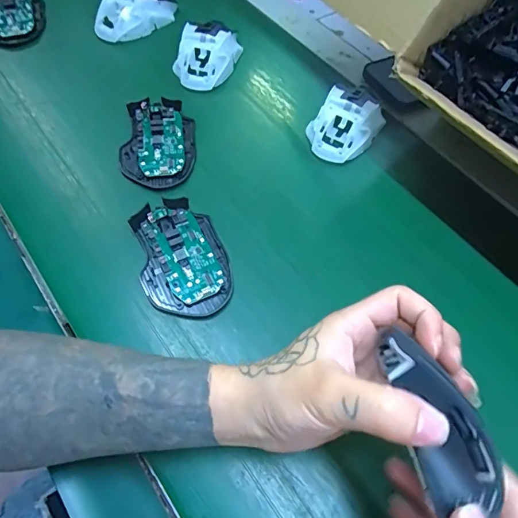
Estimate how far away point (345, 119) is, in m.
0.425
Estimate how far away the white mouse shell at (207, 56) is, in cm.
49.0
